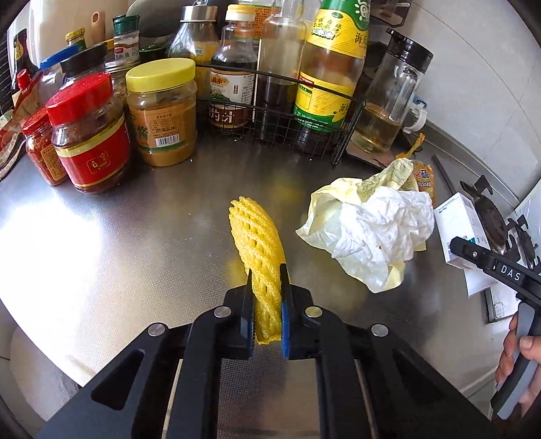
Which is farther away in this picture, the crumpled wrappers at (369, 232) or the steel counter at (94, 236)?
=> The steel counter
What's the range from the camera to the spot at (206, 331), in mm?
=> About 63 mm
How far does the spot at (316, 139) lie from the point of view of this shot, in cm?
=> About 24.8 cm
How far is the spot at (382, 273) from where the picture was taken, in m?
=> About 0.136 m
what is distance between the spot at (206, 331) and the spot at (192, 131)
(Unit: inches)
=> About 8.2 in
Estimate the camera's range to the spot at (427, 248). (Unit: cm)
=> About 21.8 cm
